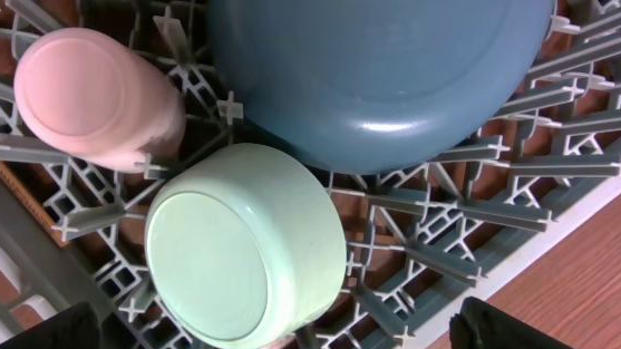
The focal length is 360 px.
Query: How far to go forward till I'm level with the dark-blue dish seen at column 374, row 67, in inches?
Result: 4.9 inches
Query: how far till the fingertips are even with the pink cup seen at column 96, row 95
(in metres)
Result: 0.095 metres
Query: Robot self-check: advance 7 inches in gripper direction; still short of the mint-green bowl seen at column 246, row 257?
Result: no
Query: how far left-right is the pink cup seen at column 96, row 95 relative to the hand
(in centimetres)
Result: 7.9 centimetres left
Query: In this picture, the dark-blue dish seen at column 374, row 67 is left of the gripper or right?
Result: right
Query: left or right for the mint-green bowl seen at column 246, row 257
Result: left
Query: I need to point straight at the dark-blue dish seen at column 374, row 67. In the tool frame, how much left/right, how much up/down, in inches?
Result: 2.0 inches right; 2.2 inches up
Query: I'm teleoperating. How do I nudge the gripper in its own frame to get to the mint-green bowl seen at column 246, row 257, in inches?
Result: 0.5 inches left; 1.0 inches down; 2.8 inches forward
